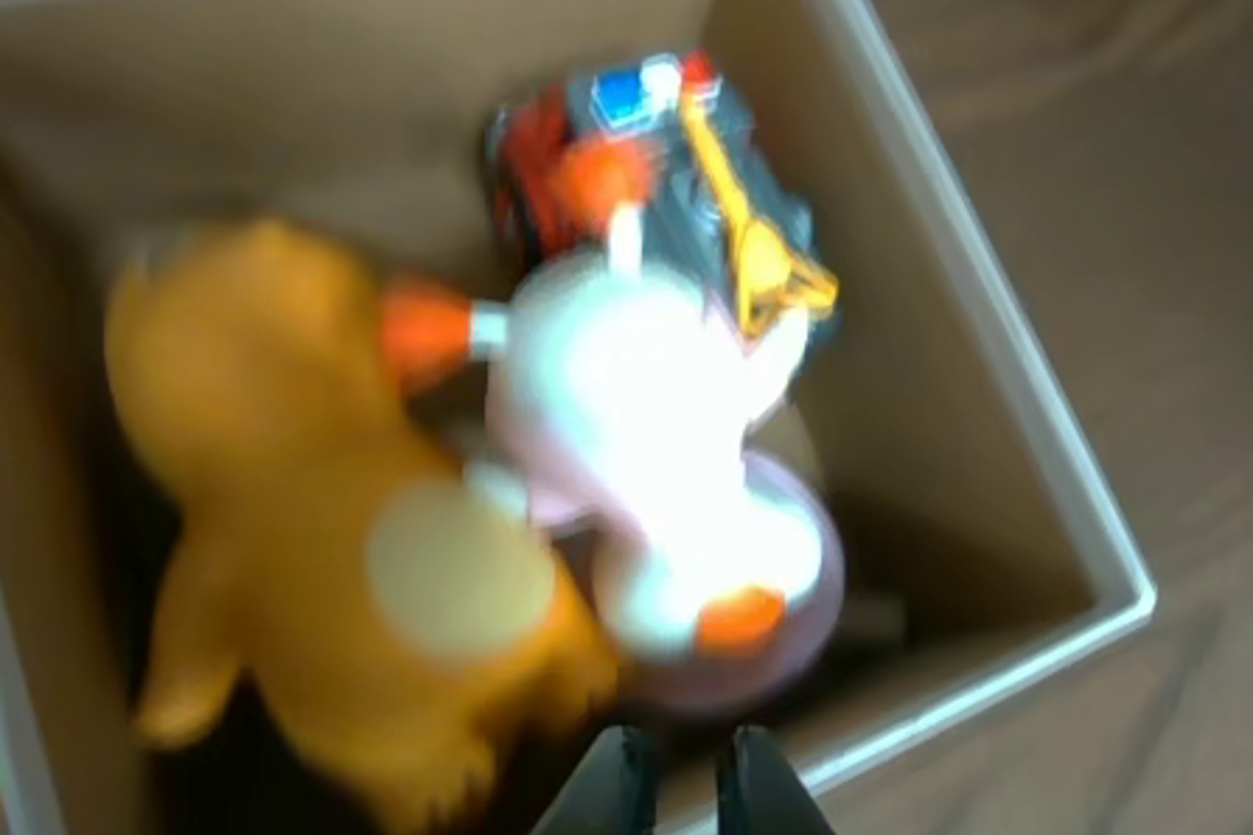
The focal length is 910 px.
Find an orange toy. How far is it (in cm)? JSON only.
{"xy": [363, 589], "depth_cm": 16.9}
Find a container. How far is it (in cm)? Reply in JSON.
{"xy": [88, 93], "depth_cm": 19.8}
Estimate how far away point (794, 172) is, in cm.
24.0
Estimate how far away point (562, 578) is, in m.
0.188
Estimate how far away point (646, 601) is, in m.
0.196
